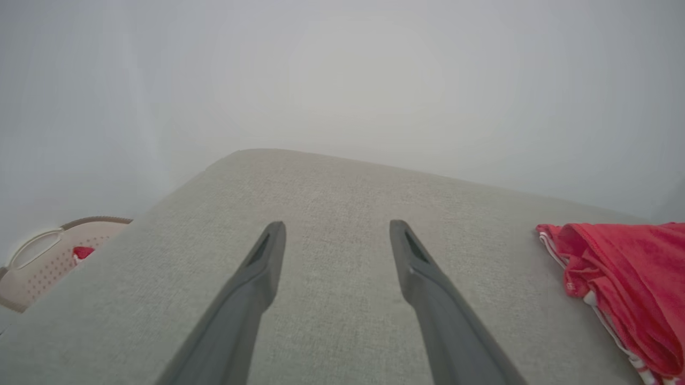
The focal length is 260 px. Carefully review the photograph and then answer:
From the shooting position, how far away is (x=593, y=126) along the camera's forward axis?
0.527m

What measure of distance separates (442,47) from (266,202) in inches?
17.24

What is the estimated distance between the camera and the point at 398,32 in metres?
0.492

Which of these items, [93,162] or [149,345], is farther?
[93,162]

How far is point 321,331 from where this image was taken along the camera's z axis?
0.201 m

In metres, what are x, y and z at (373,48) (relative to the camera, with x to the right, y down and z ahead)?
(0.067, -0.269, 0.516)

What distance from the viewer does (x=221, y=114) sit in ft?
2.157

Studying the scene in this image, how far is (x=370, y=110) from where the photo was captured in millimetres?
586

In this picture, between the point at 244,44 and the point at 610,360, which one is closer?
the point at 610,360

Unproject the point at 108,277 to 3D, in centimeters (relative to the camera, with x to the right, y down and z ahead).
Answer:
(-21.2, 8.5, 23.4)

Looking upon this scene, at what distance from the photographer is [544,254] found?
0.266 metres

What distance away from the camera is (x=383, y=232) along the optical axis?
28.9 cm

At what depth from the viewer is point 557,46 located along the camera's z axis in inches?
18.25

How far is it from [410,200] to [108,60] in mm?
713

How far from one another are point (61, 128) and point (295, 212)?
1.821ft

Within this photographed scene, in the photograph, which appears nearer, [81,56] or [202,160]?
[81,56]

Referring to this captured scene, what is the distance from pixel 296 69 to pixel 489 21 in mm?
379
